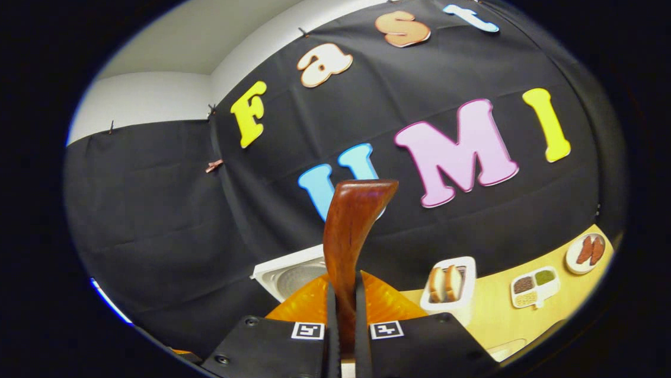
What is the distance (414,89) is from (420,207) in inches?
18.67

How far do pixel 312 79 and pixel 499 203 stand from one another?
90.0 centimetres

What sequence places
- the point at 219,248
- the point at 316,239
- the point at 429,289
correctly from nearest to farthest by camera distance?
1. the point at 429,289
2. the point at 316,239
3. the point at 219,248

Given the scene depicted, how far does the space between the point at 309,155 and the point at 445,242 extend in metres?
0.65

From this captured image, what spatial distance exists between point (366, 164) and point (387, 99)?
0.921ft

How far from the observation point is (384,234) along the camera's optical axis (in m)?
0.69

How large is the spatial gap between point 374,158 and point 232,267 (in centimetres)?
102.3

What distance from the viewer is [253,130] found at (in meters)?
0.82

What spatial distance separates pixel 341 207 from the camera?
0.09 meters

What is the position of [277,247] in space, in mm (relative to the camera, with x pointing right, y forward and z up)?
(-281, 856, -322)

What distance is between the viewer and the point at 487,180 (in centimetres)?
48.3

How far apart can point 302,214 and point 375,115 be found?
1.755ft

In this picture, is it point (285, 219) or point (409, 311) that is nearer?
point (409, 311)

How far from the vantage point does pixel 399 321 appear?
66 mm

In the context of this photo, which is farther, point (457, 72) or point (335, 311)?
point (457, 72)

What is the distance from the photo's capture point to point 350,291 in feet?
0.35

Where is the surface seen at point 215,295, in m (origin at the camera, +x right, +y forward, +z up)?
(-0.704, 0.772, -0.702)

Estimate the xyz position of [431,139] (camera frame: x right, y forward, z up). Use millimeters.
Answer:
(317, 554, 186)

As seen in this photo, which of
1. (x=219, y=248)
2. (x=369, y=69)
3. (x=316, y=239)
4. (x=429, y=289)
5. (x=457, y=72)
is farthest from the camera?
(x=219, y=248)

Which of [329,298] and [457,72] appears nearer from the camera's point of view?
[329,298]

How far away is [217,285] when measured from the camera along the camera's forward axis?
2.705 feet

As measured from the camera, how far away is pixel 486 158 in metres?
0.47

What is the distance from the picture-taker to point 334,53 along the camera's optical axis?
2.056 ft
